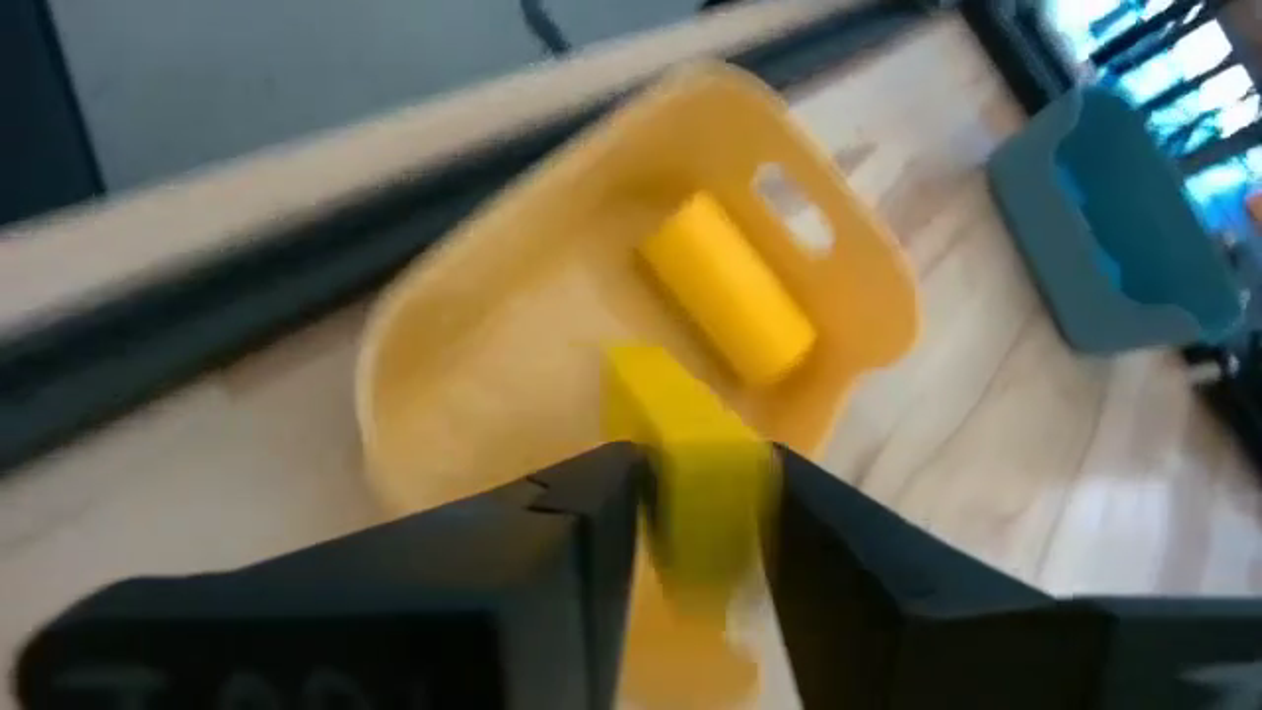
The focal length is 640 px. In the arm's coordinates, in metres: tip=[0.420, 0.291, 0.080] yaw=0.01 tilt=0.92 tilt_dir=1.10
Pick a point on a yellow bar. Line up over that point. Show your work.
Yellow bar: pixel (675, 405)
Going straight down, the gripper lands at: (528, 538)
Offset right in the picture: about -0.004 m
Offset up in the picture: about 0.011 m
Picture right, in the arm's axes = (cos(yaw), sin(yaw)) = (cos(0.01), sin(0.01)) = (1.000, 0.010)
Picture up, in the arm's axes = (-sin(yaw), cos(yaw)) = (-0.010, 1.000)
Move = offset right * picture right + offset up * picture up = -0.004 * (1.000, 0.010) + 0.011 * (-0.010, 1.000) = (-0.004, 0.011) m
Goal = tip + move = (0.420, 0.291) + (-0.004, 0.011) = (0.416, 0.302) m
Length of the move = sqrt((-0.004)^2 + 0.011^2) = 0.012 m
Lined up already (within 0.02 m)? 0.012 < 0.02, so yes
